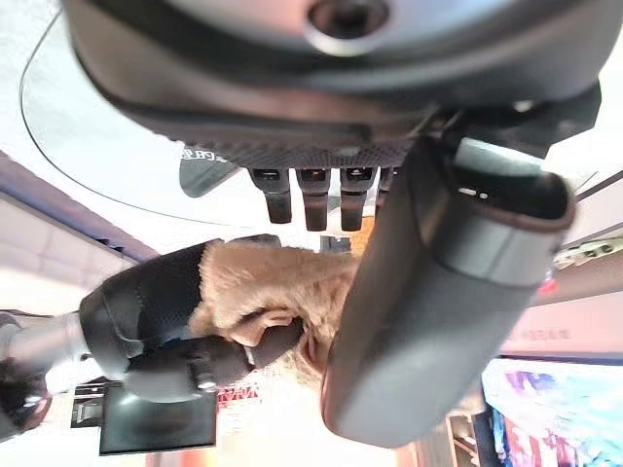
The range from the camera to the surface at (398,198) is 6.5 cm.
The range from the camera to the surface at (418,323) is 6.8 cm.
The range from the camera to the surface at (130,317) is 21.8 cm.
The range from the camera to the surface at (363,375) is 8.2 cm.
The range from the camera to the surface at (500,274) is 5.6 cm.
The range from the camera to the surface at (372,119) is 5.9 cm.
